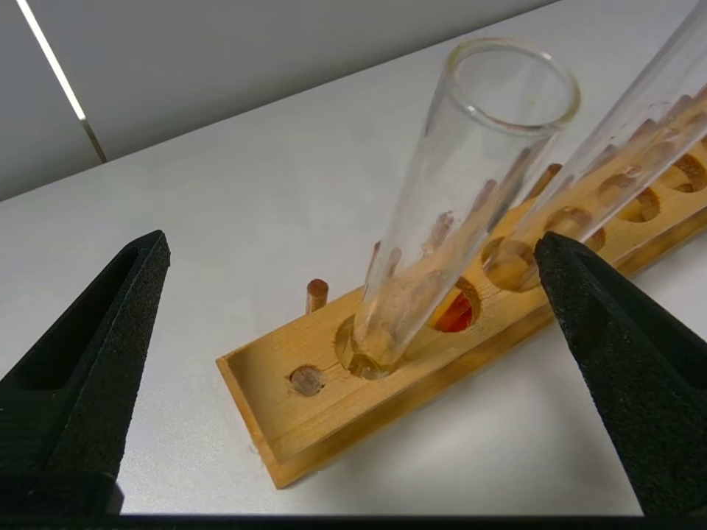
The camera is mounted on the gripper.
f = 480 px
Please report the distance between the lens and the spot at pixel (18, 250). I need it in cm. around 25 cm
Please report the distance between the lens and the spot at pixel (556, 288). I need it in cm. around 12 cm
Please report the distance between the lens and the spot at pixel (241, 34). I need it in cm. around 28 cm
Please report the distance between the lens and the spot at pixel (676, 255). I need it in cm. around 29 cm
